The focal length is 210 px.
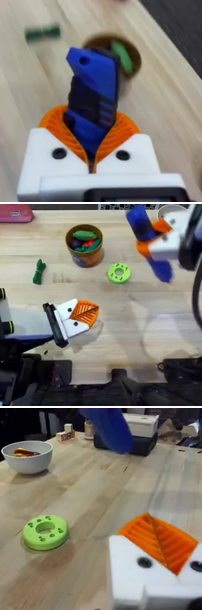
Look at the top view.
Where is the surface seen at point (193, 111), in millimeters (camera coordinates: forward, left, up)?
(568, -247, -28)

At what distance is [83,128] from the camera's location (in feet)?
0.523

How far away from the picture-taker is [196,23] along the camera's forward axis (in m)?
2.306

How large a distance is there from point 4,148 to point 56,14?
1.348 ft

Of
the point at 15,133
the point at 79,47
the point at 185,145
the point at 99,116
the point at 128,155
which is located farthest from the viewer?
the point at 79,47

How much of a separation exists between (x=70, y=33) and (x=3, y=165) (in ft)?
1.262

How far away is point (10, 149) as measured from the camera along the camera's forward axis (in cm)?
40.5

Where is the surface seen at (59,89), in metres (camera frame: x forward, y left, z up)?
(0.491, 0.102, 0.028)

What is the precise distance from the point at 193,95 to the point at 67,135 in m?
0.532

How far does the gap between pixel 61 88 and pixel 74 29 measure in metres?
0.203

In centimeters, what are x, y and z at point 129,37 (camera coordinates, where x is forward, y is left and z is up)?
(63.0, -8.5, 19.4)

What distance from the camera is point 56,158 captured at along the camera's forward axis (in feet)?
0.376

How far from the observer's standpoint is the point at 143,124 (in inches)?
20.12

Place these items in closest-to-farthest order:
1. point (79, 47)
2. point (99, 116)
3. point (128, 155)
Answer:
point (128, 155) < point (99, 116) < point (79, 47)

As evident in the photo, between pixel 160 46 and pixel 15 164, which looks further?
pixel 160 46

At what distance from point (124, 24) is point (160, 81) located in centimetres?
21.6

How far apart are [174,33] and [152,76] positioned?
1783 millimetres

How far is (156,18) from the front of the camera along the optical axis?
2176mm

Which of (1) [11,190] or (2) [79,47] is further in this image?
(2) [79,47]

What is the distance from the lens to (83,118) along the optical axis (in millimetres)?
158

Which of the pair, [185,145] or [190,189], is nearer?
[190,189]

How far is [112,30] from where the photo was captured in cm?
62.6

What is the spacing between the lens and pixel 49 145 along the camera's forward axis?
0.395ft
